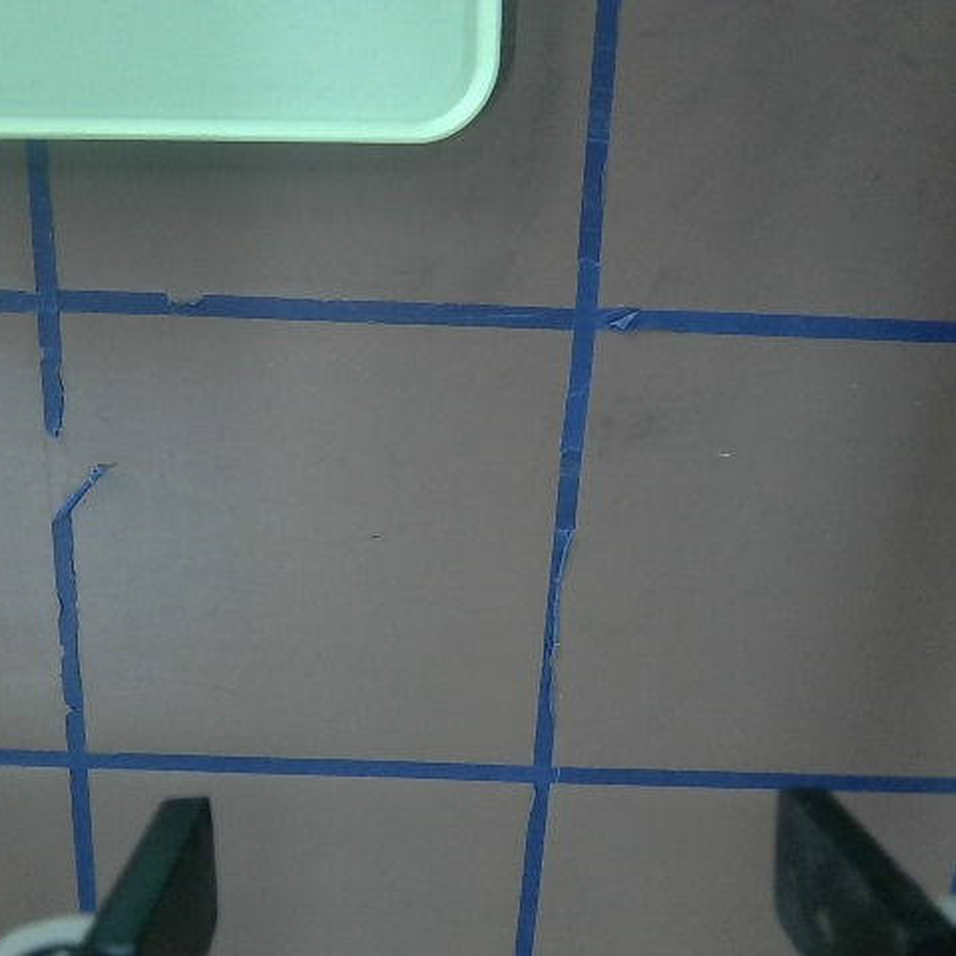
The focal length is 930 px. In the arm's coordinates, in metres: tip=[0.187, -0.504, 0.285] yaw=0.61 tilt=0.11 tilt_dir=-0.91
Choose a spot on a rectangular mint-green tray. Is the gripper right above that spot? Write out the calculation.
Rectangular mint-green tray: at (357, 70)
Where the gripper would land: (445, 475)
Gap right in the picture ≈ -0.033 m
Gap up in the picture ≈ 0.177 m
Picture right, in the arm's axes = (cos(yaw), sin(yaw)) = (cos(0.61), sin(0.61)) = (0.820, 0.573)
Picture up, in the arm's axes = (-sin(yaw), cos(yaw)) = (-0.573, 0.820)
Move = gap right · picture right + gap up · picture up = -0.033 · (0.820, 0.573) + 0.177 · (-0.573, 0.820) = (-0.128, 0.126) m
Target = tip + move = (0.187, -0.504) + (-0.128, 0.126) = (0.059, -0.378) m
Distance to move = √((-0.128)² + 0.126²) = 0.180 m
Lined up (within 0.02 m)? 0.180 ≥ 0.02, so no
